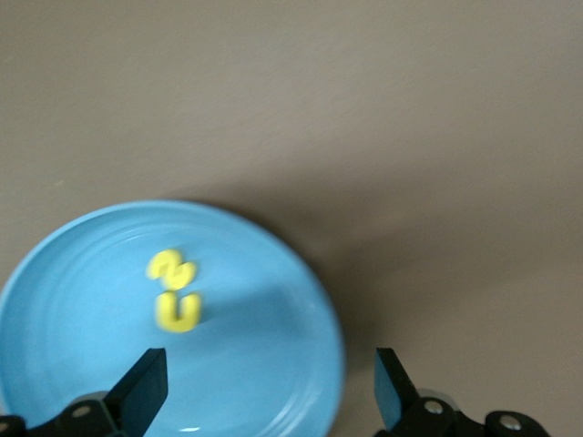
### If the end effector travels 8.7 centimetres straight along where it's pointed, does it stop short of the blue plate located at (74, 364)? (yes/no)
No

### Please tell me how far I should go up or down in the gripper's own frame to center on the blue plate located at (74, 364). Use cm. No need to be exact.
Down: 3 centimetres

### Need the left-right offset of the blue plate located at (74, 364) wrt the fingertips. Use cm. No need to be exact.
Left: 13 centimetres

